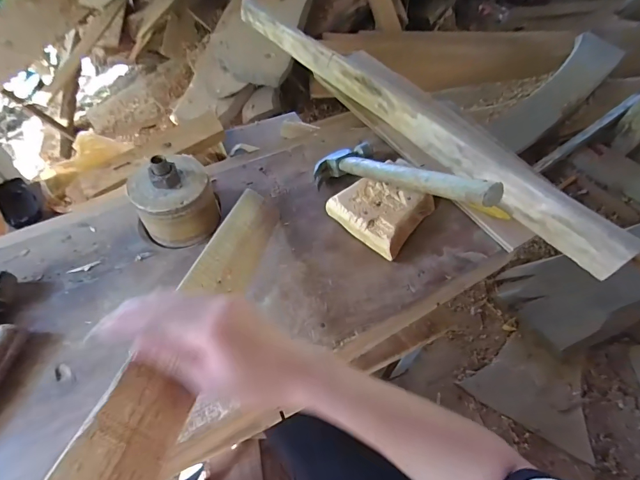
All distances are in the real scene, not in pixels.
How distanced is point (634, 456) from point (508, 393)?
1.152 feet

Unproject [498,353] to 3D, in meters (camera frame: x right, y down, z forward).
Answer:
(0.579, 0.371, 1.139)

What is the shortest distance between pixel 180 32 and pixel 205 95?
2.077ft

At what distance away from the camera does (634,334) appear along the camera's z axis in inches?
44.96

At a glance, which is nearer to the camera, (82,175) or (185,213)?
(185,213)

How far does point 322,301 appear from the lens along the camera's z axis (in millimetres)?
455

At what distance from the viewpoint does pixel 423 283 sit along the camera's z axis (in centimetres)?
47.3

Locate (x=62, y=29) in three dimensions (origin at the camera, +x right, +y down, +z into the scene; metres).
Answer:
(-1.084, -0.882, 1.611)

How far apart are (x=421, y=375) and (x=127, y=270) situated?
0.957 meters

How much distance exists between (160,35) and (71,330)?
2117 mm

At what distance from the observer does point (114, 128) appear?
1.819 metres

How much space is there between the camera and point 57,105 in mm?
1959

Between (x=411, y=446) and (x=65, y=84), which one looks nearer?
(x=411, y=446)

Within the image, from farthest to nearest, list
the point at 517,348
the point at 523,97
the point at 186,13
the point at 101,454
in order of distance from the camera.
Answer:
1. the point at 186,13
2. the point at 523,97
3. the point at 517,348
4. the point at 101,454

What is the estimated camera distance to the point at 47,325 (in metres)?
0.422

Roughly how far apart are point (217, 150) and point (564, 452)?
1.212m

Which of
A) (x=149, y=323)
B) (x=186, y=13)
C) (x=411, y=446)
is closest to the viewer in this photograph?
(x=149, y=323)

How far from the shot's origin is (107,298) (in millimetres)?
451

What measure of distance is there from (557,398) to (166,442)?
3.836 ft

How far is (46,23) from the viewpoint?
165.1cm

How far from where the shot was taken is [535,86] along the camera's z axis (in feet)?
6.006

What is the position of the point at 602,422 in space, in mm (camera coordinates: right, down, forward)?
(835, 542, 1020)

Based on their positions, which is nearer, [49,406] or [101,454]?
[101,454]
